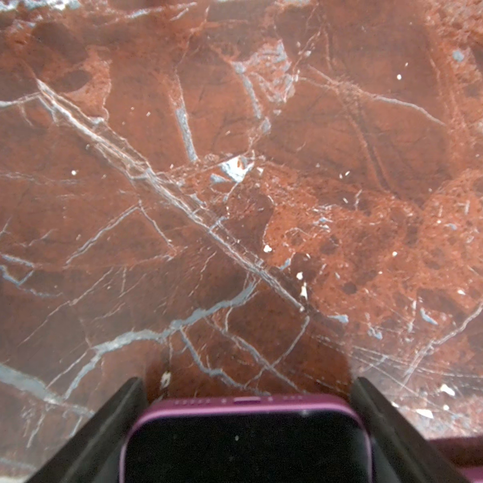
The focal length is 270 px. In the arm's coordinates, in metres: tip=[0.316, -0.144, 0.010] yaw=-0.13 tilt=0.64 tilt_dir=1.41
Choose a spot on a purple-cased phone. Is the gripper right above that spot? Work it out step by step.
Purple-cased phone: at (246, 447)
Spot straight below the gripper: (248, 393)
Offset right in the image ≈ -0.001 m
Offset up in the image ≈ -0.007 m
Image right, in the arm's axes = (cos(yaw), sin(yaw)) = (cos(-0.13), sin(-0.13)) = (0.992, -0.130)
Image up, in the arm's axes = (-sin(yaw), cos(yaw)) = (0.130, 0.992)
Move = offset right × image right + offset up × image up = -0.001 × (0.992, -0.130) + (-0.007) × (0.130, 0.992) = (-0.002, -0.007) m
Target = tip + move = (0.316, -0.144) + (-0.002, -0.007) = (0.314, -0.151) m
Length of the move = √((-0.002)² + (-0.007)²) = 0.007 m
Lined up (within 0.02 m)? 0.007 < 0.02, so yes
